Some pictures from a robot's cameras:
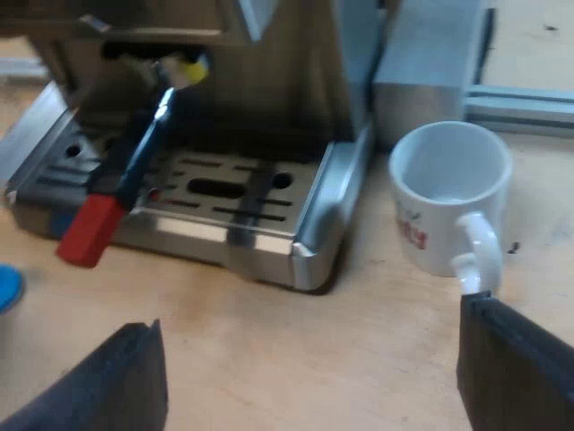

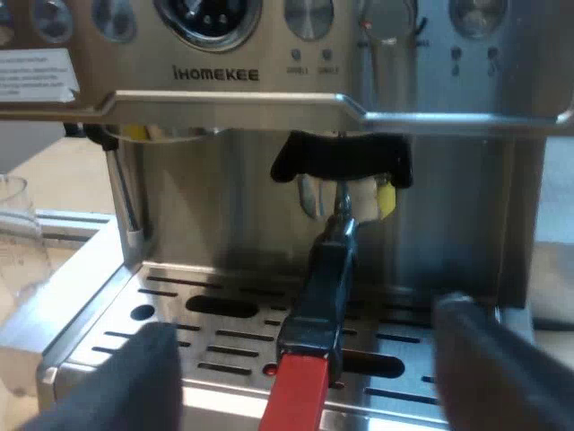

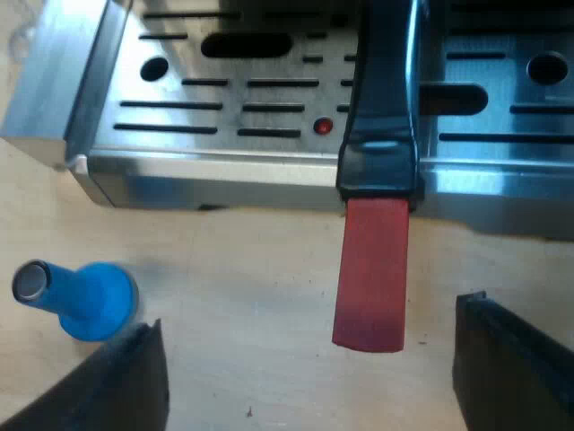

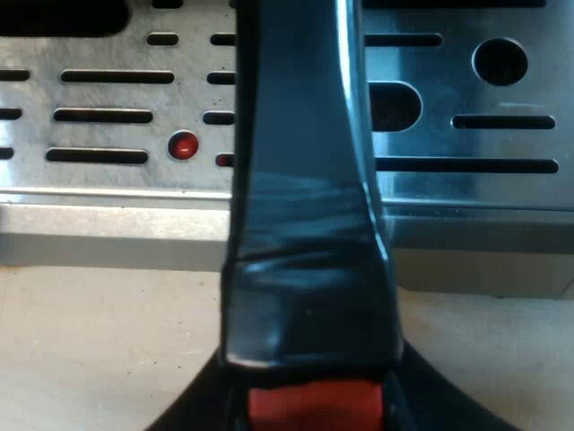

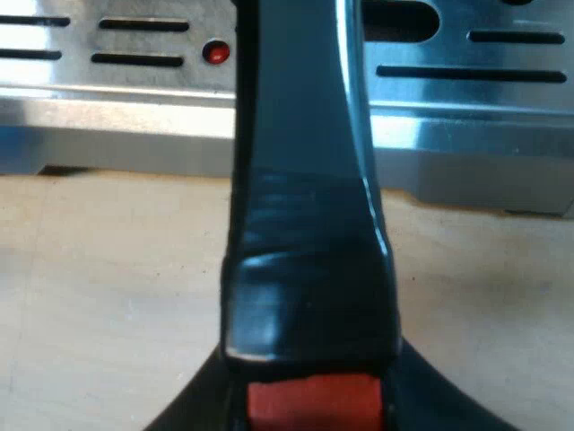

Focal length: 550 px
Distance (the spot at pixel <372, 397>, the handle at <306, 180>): 3.3 cm.
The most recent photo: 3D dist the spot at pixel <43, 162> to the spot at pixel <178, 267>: 7.2 cm.
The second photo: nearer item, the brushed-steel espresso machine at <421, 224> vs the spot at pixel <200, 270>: The brushed-steel espresso machine at <421, 224>.
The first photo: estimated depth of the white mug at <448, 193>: 46.7 cm.
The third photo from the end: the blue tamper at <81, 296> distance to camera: 31.6 cm.
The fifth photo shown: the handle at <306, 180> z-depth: 8.2 cm.
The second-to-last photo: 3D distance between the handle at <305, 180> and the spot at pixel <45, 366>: 19.8 cm.
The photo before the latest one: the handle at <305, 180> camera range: 8.1 cm.
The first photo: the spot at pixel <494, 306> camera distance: 10.3 cm.
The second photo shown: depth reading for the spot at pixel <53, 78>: 25.7 cm.
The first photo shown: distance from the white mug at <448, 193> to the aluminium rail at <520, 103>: 11.5 cm.
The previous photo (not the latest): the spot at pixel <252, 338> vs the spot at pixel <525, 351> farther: The spot at pixel <525, 351>.
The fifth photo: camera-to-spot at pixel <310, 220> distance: 8.0 cm.
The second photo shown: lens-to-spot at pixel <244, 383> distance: 34.5 cm.
